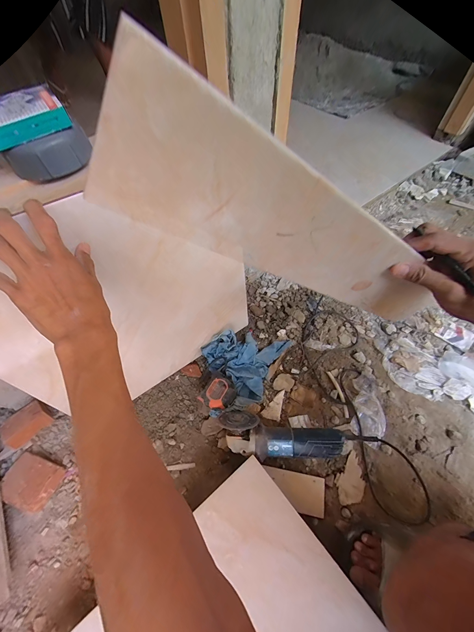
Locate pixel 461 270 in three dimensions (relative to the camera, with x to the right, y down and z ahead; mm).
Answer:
(256, -52, 288)

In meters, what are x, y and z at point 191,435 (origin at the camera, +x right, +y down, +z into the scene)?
(-0.115, 0.303, 0.646)

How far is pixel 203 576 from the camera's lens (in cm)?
16.2

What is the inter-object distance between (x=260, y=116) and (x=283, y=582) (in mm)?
879

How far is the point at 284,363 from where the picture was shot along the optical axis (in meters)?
0.747

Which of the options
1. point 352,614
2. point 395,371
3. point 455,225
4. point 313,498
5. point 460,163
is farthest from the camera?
point 460,163

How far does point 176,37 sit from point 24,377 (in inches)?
24.17

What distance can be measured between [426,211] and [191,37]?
1.243 meters

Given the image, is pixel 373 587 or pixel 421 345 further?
pixel 421 345

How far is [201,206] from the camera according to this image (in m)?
0.208

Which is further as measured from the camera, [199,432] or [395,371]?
[395,371]

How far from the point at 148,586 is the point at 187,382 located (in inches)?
22.76

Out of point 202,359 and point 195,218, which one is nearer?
point 195,218

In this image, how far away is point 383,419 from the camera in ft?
2.114

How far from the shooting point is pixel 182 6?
1.190 ft

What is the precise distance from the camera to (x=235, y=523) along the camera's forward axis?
49.1 cm

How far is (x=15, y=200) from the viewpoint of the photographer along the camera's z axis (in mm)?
381

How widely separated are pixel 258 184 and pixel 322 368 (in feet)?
2.098

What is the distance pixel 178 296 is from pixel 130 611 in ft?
1.501

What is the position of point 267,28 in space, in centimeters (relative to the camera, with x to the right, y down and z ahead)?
(5.0, -47.4, 41.7)

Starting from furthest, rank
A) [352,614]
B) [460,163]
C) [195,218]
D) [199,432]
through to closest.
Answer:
[460,163] → [199,432] → [352,614] → [195,218]

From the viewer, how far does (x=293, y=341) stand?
77.4 cm

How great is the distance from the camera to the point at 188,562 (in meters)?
0.159
